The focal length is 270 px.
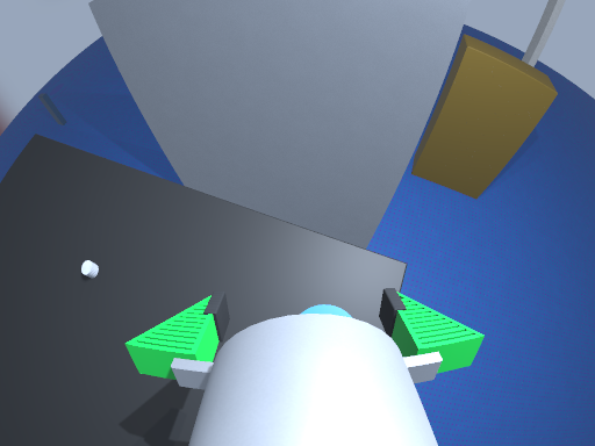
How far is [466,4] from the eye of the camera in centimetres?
25.7

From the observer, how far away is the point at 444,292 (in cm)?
110.8

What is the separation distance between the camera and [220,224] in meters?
0.319

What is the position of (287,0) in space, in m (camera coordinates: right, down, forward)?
(-0.018, -0.394, 0.370)

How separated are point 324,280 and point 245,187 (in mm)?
824

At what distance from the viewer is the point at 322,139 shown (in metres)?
0.666

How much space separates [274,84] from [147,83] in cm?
45.9

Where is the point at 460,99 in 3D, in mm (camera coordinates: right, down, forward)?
(670, -508, 899)

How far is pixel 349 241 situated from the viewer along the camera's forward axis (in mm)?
1103

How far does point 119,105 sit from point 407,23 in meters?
2.426

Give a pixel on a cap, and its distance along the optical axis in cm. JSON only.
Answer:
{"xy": [90, 268], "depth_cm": 27.9}

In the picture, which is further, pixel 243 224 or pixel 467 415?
pixel 467 415

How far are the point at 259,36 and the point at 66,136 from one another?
2444mm

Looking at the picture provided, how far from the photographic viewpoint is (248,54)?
19.92 inches

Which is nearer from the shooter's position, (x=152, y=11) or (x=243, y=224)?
(x=243, y=224)

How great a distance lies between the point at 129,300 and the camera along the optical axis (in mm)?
276

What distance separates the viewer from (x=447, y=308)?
1.072m

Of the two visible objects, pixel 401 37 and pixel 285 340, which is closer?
pixel 285 340
